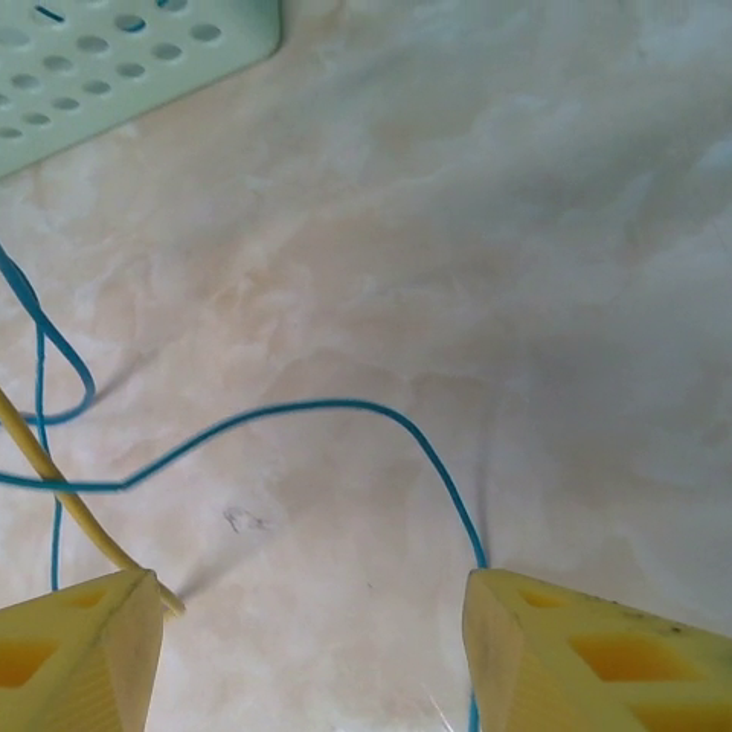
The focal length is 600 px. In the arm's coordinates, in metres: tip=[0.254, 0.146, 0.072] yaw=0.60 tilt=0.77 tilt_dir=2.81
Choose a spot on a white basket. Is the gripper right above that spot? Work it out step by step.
White basket: at (46, 75)
Going straight down, the gripper lands at: (440, 546)
Gap right in the image ~ -0.105 m
Gap up in the image ~ 0.137 m
Image right, in the arm's axes = (cos(yaw), sin(yaw)) = (cos(0.60), sin(0.60)) = (0.825, 0.565)
Image up, in the arm's axes = (-sin(yaw), cos(yaw)) = (-0.565, 0.825)
Move = gap right * image right + gap up * image up = -0.105 * (0.825, 0.565) + 0.137 * (-0.565, 0.825) = (-0.164, 0.054) m
Target = tip + move = (0.254, 0.146) + (-0.164, 0.054) = (0.090, 0.200) m
Distance to move = sqrt((-0.164)**2 + 0.054**2) = 0.173 m
Lined up (within 0.02 m)? 0.173 >= 0.02, so no
